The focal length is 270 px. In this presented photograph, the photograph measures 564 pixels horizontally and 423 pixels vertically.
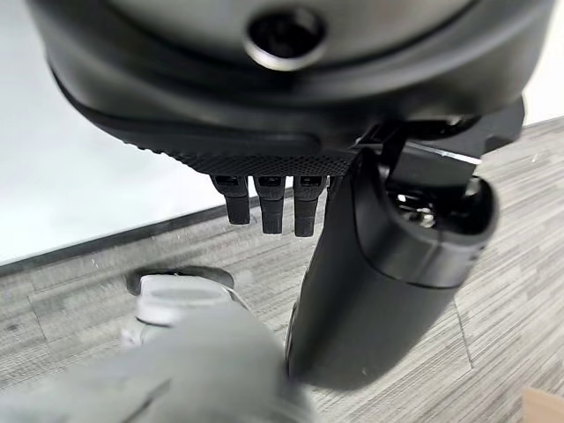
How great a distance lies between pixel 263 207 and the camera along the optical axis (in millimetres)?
170

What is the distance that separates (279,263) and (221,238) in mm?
149

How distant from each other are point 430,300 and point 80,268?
0.603 metres

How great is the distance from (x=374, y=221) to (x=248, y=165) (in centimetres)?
4.8

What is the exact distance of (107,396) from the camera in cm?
15.2

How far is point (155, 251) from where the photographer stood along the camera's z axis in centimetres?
53.5

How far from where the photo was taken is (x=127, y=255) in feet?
1.691

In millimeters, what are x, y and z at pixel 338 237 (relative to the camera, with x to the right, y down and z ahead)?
(11, 4, 67)

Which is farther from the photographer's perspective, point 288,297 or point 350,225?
point 288,297

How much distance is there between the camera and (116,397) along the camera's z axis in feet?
0.491

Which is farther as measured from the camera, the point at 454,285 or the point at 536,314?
the point at 536,314

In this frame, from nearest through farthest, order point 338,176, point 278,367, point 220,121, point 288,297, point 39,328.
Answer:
point 220,121 → point 338,176 → point 278,367 → point 39,328 → point 288,297

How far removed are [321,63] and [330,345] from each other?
2.74 inches

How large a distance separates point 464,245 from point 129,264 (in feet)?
1.921

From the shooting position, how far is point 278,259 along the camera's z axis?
63.9 centimetres

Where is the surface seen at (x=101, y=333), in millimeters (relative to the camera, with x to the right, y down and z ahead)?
(-354, 204, 491)

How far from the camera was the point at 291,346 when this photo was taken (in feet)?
0.310

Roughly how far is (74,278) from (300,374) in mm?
563

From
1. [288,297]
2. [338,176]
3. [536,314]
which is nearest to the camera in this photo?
[338,176]

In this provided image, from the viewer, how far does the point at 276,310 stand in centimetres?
62.8

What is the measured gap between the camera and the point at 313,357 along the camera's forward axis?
0.083 meters

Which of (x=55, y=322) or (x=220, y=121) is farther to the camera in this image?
(x=55, y=322)

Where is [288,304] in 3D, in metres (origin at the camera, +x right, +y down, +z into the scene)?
(-0.016, 0.196, 0.638)
